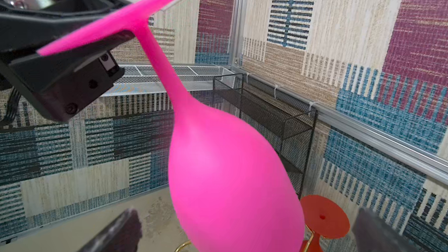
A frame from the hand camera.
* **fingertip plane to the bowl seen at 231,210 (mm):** 18
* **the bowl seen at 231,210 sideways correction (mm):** 7 to the left
